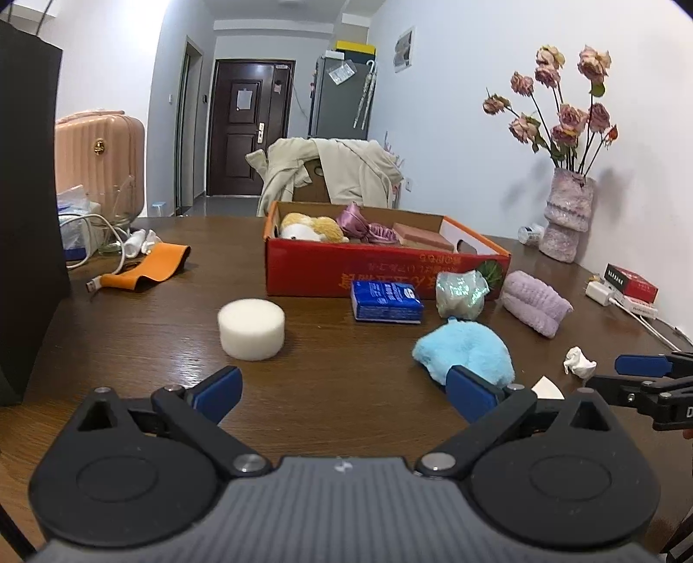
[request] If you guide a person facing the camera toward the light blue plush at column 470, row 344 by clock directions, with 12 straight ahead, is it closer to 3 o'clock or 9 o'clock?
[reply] 9 o'clock
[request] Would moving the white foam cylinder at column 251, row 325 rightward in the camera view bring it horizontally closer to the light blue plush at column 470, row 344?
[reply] yes
